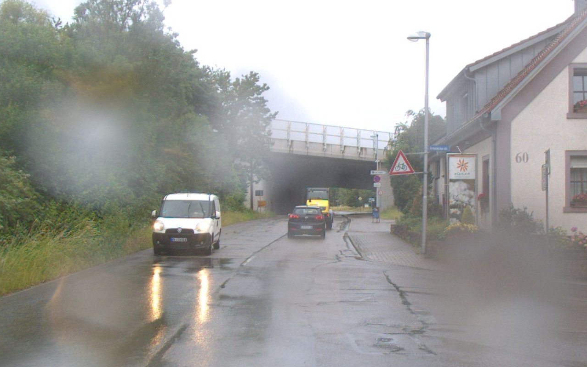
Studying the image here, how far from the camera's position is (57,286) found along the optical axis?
15.0m

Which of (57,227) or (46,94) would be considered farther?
(46,94)

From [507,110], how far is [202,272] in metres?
10.6

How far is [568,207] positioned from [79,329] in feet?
59.3

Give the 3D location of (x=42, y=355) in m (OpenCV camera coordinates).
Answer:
(-5.89, 3.86, 17.53)

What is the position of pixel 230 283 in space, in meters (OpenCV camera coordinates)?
(-1.17, 1.77, 13.84)

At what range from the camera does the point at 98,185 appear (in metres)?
20.8

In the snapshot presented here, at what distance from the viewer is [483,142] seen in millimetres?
25793

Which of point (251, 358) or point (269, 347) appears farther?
point (269, 347)

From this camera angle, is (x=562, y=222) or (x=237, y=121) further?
(x=237, y=121)

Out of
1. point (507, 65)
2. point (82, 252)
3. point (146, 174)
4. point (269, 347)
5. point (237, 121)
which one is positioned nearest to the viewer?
point (269, 347)

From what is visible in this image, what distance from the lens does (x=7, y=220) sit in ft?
50.6

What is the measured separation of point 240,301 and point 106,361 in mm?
4795

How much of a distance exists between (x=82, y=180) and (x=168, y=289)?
4.27 metres

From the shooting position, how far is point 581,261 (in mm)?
19776

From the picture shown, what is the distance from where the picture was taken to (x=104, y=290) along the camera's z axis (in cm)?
1289

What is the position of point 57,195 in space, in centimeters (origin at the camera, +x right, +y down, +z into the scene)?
(-562, 28, 1784)

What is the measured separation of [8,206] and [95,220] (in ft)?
14.8

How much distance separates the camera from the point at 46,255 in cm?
1479

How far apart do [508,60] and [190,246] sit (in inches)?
528

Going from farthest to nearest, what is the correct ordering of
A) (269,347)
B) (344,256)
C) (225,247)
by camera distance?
(225,247)
(344,256)
(269,347)

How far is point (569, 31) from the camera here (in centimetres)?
2314

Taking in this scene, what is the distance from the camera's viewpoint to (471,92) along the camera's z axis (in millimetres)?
27633
